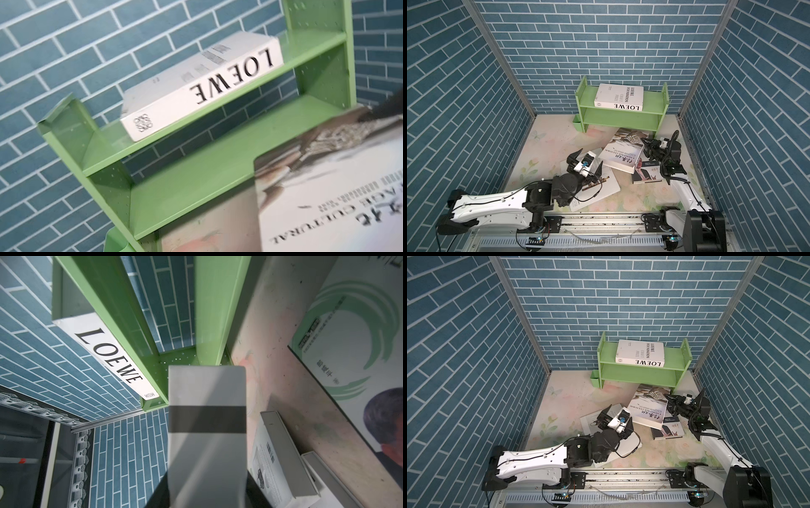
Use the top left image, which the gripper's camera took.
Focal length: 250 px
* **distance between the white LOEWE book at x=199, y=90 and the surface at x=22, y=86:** 392 mm
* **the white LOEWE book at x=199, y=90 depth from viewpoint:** 406 mm
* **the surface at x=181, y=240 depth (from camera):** 576 mm
